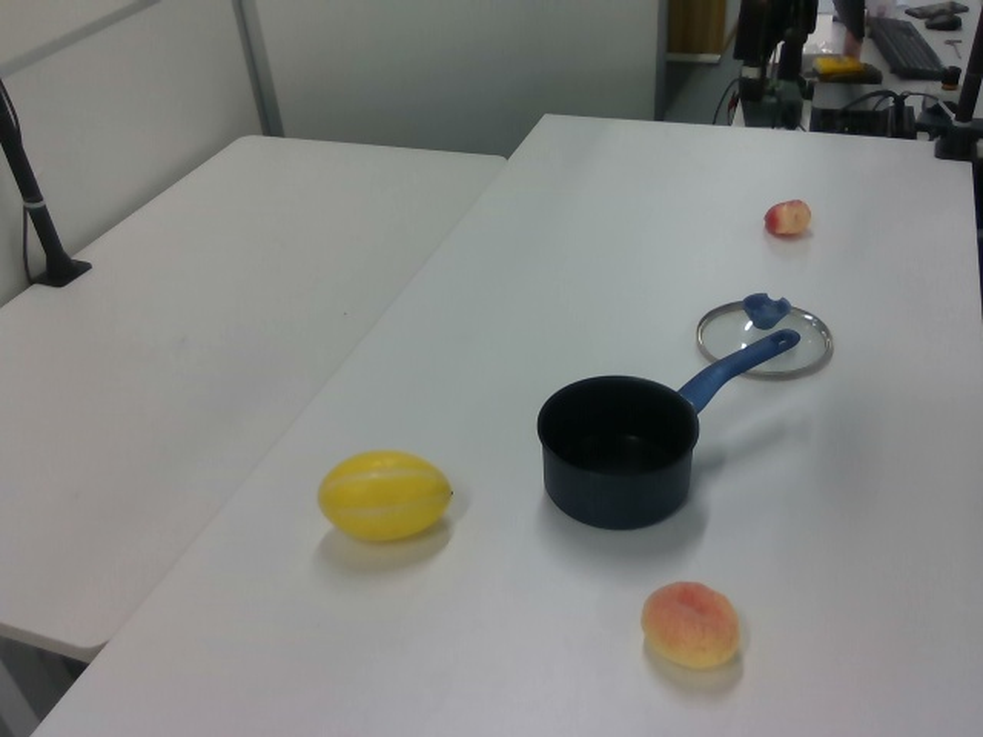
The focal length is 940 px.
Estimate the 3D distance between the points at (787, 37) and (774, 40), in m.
0.09
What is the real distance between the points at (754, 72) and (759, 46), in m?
0.03
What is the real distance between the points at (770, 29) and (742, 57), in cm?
5.0
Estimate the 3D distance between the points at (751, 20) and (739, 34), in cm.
1.7
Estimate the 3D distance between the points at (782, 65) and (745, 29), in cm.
13.0
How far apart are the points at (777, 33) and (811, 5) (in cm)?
9.7
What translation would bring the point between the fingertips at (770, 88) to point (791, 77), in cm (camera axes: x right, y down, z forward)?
3.1, -1.9, 2.4
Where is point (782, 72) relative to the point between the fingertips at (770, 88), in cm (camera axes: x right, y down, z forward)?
2.2, -2.5, 2.8
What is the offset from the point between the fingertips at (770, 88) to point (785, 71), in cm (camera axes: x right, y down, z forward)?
2.4, -2.6, 2.5
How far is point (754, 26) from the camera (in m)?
0.92
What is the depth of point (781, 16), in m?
0.94
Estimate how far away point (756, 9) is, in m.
0.91
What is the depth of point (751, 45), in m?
0.95
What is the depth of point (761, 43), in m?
0.92
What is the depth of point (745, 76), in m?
0.96
